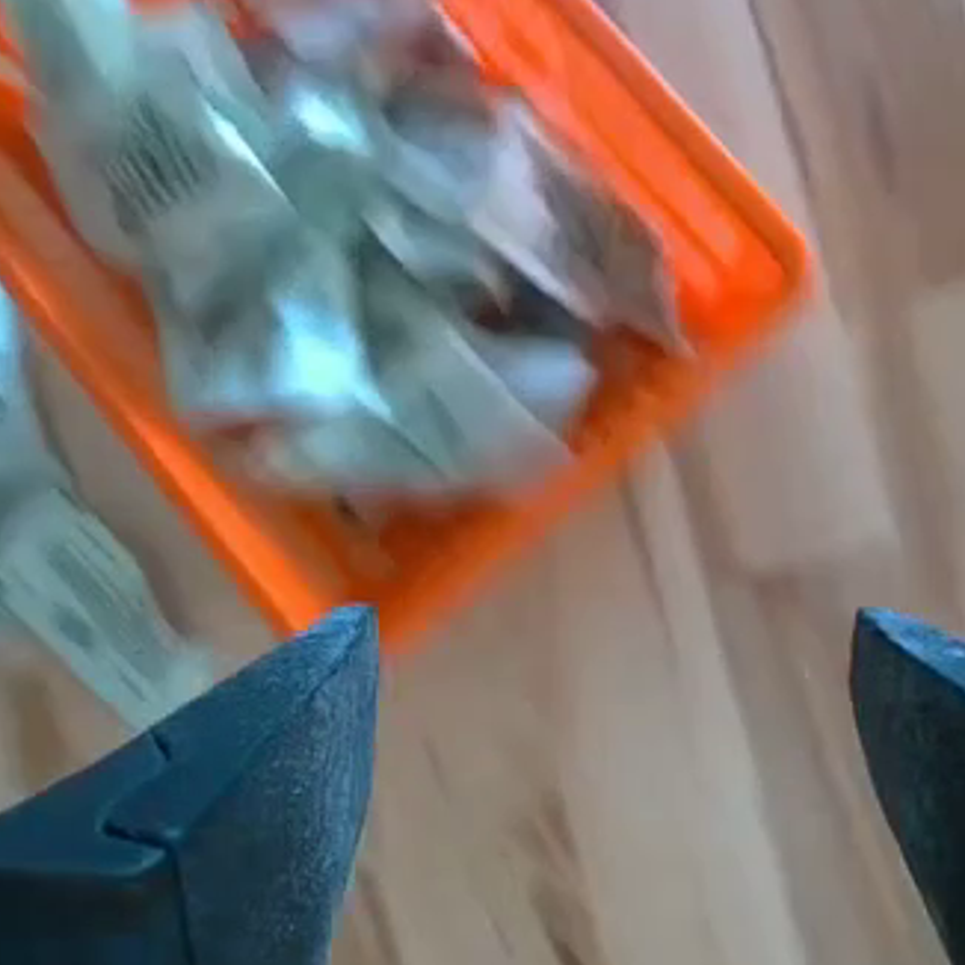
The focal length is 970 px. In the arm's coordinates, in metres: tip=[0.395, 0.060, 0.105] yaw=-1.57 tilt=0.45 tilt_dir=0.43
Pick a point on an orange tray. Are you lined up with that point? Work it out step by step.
Orange tray: at (315, 555)
Where the gripper would land: (680, 584)
Gap right in the image ≈ -0.072 m
Gap up in the image ≈ 0.007 m
Image right, in the arm's axes = (cos(yaw), sin(yaw)) = (cos(-1.57), sin(-1.57)) = (0.001, -1.000)
Image up, in the arm's axes = (-sin(yaw), cos(yaw)) = (1.000, 0.001)
Move = gap right × image right + gap up × image up = -0.072 × (0.001, -1.000) + 0.007 × (1.000, 0.001) = (0.007, 0.072) m
New position = tip + move = (0.395, 0.060) + (0.007, 0.072) = (0.402, 0.132) m
Length of the move = √(0.007² + 0.072²) = 0.072 m
Lined up (within 0.02 m)? 0.072 ≥ 0.02, so no
